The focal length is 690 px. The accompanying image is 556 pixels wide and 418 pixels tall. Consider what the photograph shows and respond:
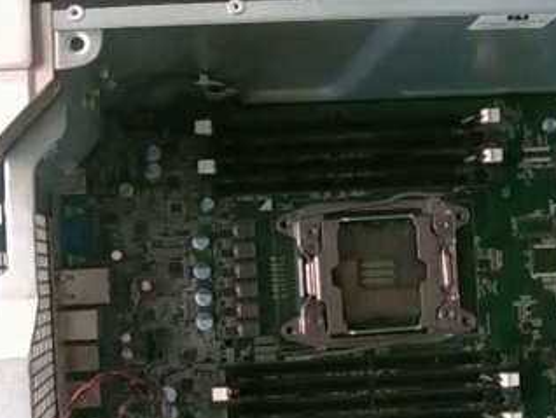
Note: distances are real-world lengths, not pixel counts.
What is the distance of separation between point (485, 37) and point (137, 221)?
0.185 metres

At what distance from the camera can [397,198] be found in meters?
0.368

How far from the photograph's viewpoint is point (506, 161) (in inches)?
15.06

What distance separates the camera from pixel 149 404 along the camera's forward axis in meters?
0.346

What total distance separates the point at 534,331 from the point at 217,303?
0.554ft

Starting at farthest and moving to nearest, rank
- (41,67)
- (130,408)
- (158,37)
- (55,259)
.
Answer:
(130,408) > (55,259) > (158,37) > (41,67)

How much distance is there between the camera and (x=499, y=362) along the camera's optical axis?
0.360m

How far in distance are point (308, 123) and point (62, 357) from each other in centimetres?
17.3

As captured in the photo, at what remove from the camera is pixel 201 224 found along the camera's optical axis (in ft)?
1.174

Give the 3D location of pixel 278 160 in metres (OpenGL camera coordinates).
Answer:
(0.000, 0.025, -0.365)

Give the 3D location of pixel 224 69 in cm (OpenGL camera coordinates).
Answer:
(-2.3, 6.0, -30.0)

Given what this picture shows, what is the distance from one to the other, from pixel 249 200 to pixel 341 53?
98mm

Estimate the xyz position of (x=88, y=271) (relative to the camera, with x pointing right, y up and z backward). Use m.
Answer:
(-0.090, -0.030, -0.319)

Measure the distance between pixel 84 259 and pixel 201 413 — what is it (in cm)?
10.0

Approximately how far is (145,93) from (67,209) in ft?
0.247

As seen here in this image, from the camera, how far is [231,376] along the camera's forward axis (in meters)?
0.348

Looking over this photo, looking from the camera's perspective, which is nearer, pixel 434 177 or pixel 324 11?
pixel 324 11

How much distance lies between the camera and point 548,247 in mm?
380

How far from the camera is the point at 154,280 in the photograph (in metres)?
0.352

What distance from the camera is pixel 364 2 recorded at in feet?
0.734

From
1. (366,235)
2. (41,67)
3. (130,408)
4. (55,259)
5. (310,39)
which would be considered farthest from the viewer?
(366,235)

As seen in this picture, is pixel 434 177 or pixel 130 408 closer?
pixel 130 408

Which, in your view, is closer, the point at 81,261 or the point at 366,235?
the point at 81,261
